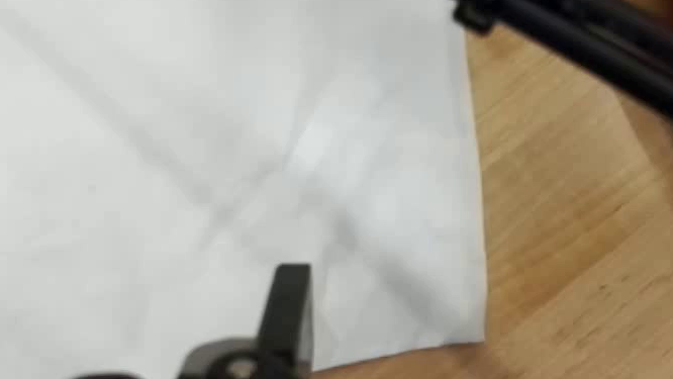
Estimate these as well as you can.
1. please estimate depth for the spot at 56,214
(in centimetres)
22.2
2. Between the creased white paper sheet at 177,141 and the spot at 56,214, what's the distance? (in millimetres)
41
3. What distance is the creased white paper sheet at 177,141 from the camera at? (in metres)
0.229
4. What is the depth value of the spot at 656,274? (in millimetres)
267
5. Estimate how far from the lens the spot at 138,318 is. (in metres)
0.228
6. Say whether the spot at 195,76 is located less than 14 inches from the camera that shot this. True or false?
true
